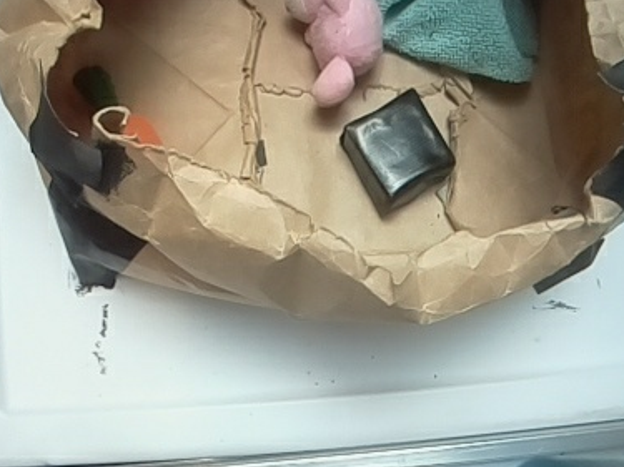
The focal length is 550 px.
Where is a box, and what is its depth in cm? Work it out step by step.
Location: (400, 147)
Edges: (375, 112), (420, 193)
Size in pixels = sqrt((420 - 375)^2 + (193 - 112)^2) = 93 px
Real size: about 4.8 cm
Distance from the camera = focal length * real size / size in pixels = 550 * 4.8 / 93 = 28.4 cm
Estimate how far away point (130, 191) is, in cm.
18.0
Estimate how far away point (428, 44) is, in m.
0.29
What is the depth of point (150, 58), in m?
0.30
